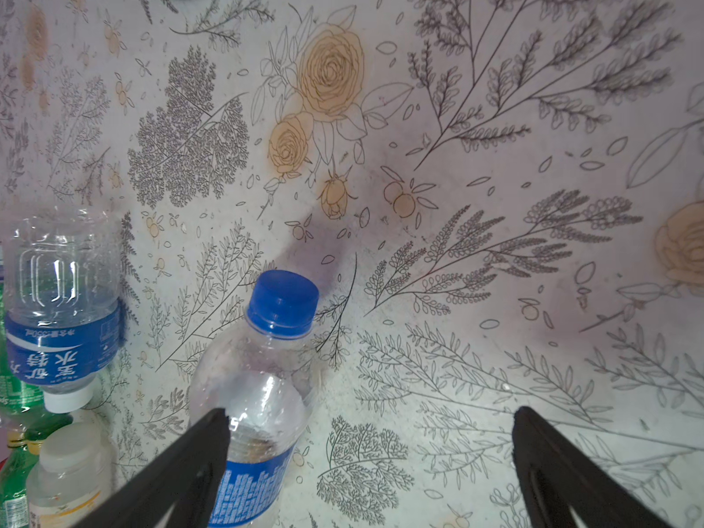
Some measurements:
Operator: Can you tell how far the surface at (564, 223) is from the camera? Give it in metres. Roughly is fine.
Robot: 0.11 metres
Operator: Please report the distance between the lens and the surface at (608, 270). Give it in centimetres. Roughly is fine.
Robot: 10 centimetres
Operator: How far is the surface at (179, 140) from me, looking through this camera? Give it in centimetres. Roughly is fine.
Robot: 21 centimetres
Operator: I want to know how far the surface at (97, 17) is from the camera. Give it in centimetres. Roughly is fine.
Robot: 24 centimetres
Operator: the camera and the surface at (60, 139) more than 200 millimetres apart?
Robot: yes
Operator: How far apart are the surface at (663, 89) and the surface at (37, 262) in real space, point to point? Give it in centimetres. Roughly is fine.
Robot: 34 centimetres
